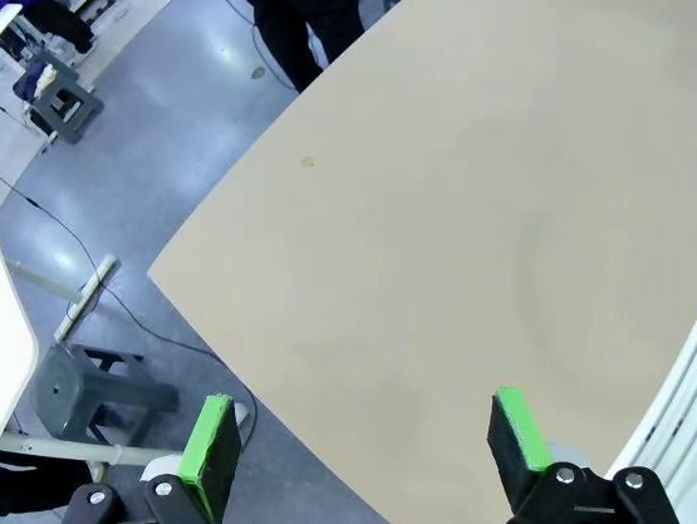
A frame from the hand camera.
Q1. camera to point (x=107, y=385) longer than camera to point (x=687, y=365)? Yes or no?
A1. yes

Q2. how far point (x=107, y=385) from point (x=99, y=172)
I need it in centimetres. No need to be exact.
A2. Point (x=99, y=172) lies at a distance from point (x=107, y=385) of about 146 centimeters.

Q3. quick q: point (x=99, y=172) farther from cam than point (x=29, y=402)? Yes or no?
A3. yes

